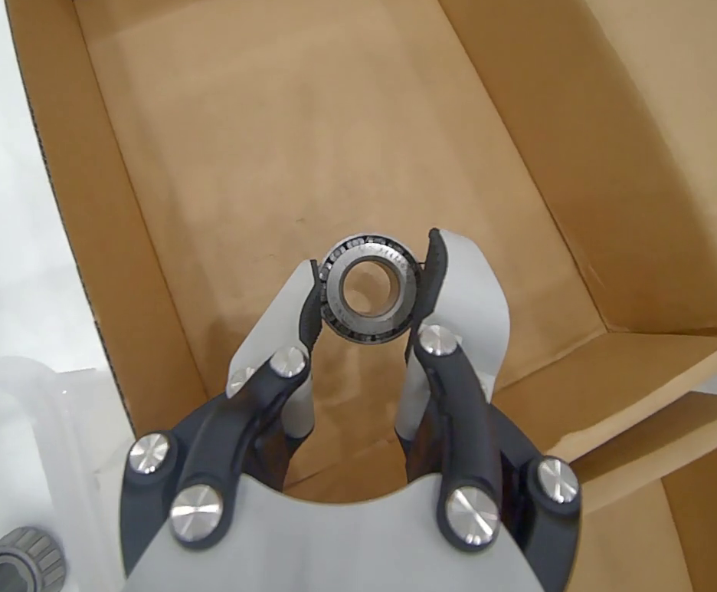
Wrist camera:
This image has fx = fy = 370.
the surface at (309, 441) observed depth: 17.9 cm
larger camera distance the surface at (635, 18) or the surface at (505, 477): the surface at (635, 18)
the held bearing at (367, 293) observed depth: 18.2 cm
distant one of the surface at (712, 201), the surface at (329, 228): the surface at (329, 228)
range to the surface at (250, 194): 18.3 cm
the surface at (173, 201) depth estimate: 18.1 cm
